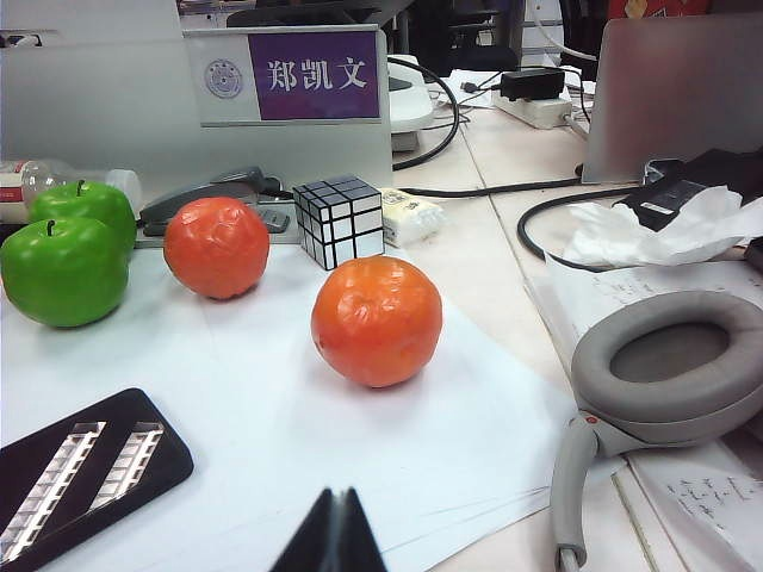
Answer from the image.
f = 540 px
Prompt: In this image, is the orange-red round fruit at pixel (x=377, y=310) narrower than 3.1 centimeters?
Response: No.

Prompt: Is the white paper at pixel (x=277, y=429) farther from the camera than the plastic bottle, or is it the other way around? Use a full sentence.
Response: Ranking the white paper at pixel (x=277, y=429) and the plastic bottle by depth, the farther comes out as the plastic bottle.

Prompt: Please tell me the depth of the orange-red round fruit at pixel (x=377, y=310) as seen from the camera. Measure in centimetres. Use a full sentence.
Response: From the lens, the orange-red round fruit at pixel (x=377, y=310) is about 28.8 centimeters away.

